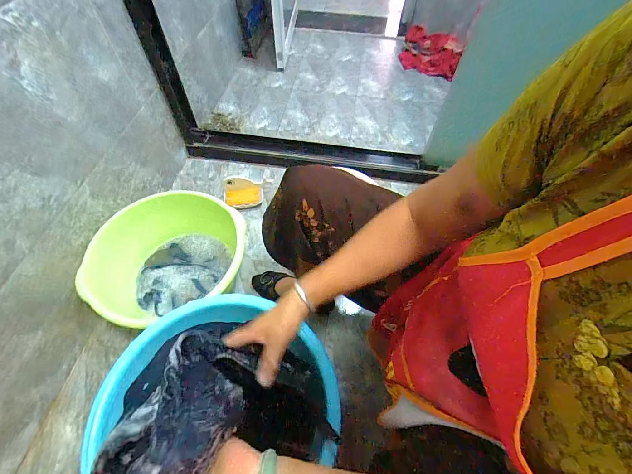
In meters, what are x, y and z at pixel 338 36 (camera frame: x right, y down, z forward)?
(0.122, -1.095, 1.631)

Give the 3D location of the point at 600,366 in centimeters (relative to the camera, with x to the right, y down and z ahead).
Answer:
(16.6, 7.6, 17.5)

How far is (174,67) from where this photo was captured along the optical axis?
3.131ft

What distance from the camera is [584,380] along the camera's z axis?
0.613 ft

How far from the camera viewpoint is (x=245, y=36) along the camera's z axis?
4.330 ft

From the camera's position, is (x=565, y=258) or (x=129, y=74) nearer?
(x=565, y=258)

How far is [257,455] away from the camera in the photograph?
11.31 inches

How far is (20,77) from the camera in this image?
526mm

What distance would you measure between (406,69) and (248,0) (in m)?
0.771

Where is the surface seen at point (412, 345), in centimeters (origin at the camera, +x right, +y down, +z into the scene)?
(14.8, 16.6, 45.9)

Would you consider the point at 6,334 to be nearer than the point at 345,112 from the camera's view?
Yes

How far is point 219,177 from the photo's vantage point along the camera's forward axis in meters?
1.101

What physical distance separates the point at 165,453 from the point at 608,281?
35.1cm

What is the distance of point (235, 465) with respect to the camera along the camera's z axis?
0.281m

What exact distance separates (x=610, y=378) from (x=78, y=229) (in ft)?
2.951

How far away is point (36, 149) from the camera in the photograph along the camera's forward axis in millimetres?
577

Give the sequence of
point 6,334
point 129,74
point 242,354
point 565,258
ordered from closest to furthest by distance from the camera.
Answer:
point 565,258 < point 242,354 < point 6,334 < point 129,74

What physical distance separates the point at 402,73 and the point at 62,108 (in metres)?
1.348

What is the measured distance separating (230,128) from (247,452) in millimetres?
1193

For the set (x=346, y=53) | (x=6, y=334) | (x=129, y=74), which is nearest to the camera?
(x=6, y=334)

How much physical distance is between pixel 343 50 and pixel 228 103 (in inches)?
27.43

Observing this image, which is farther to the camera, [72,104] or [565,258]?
[72,104]

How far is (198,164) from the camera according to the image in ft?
3.660
